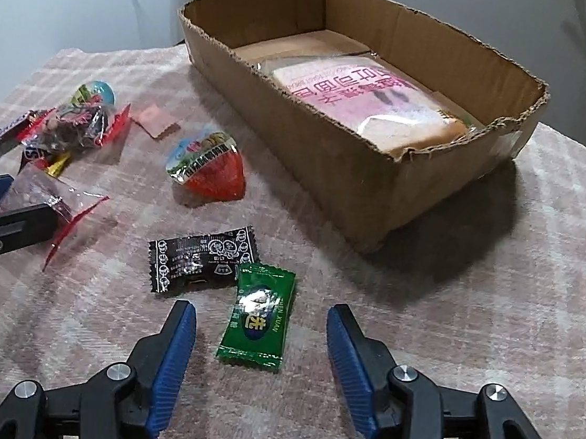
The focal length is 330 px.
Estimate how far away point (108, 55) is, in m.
0.326
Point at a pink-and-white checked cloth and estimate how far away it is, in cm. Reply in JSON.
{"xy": [486, 309], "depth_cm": 12.4}
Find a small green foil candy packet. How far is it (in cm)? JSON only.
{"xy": [255, 336], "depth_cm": 12.4}
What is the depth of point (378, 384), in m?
0.072
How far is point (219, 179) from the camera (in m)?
0.171
